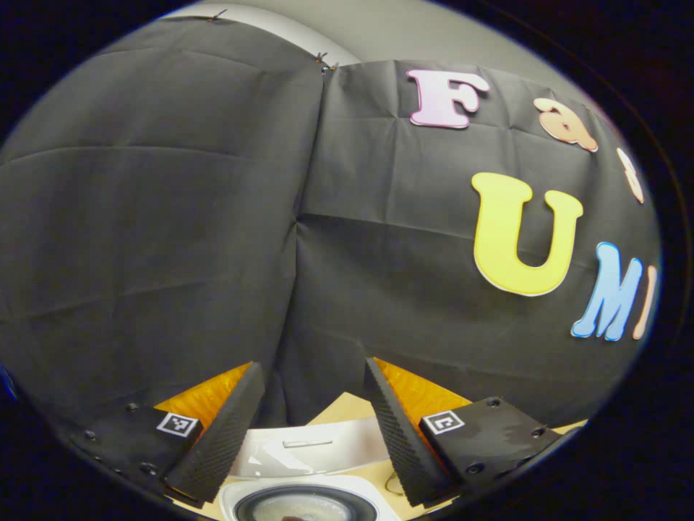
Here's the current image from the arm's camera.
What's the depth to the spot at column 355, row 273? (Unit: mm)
~692 millimeters

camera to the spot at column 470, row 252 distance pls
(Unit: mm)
~557 millimeters

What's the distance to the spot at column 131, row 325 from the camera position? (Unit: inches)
~13.9 inches

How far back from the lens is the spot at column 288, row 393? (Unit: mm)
~838 millimeters

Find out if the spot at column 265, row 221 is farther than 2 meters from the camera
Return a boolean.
false

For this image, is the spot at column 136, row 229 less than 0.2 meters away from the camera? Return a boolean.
false

